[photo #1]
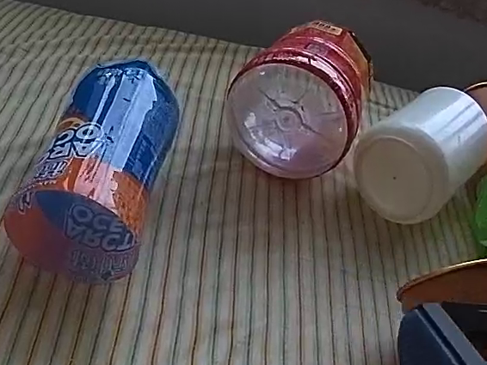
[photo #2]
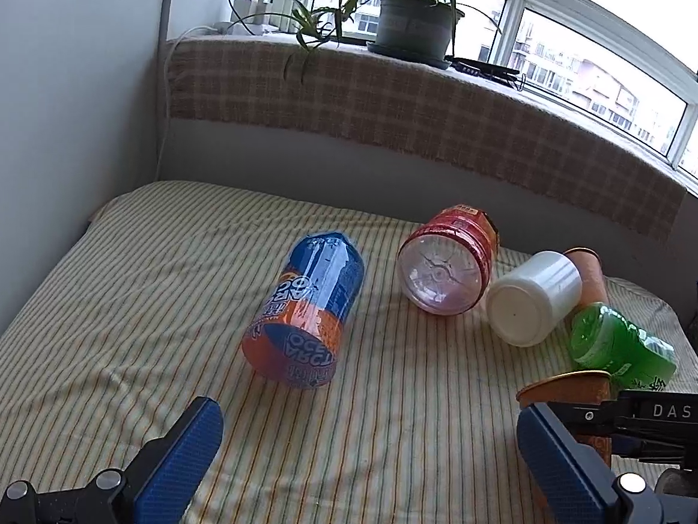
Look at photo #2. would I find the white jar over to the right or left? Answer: Right
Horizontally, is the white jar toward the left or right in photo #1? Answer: Right
